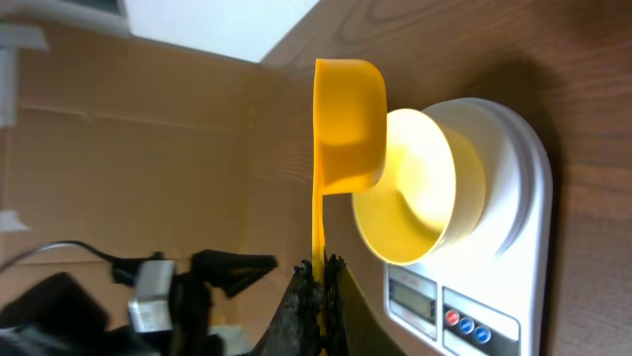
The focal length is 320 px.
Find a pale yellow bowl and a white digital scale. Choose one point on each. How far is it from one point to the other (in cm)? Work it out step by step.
Pale yellow bowl: at (418, 212), depth: about 28.3 cm
White digital scale: at (464, 298), depth: about 25.5 cm
Difference across the image: about 7.2 cm
Depth difference = 28.3 - 25.5 = 2.8 cm
Straight-line distance = sqrt(difference across the image^2 + depth difference^2) = sqrt(7.2^2 + 2.8^2) = 7.7 cm
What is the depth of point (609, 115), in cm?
19.7
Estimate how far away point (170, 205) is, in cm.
90.5
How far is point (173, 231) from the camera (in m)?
0.91
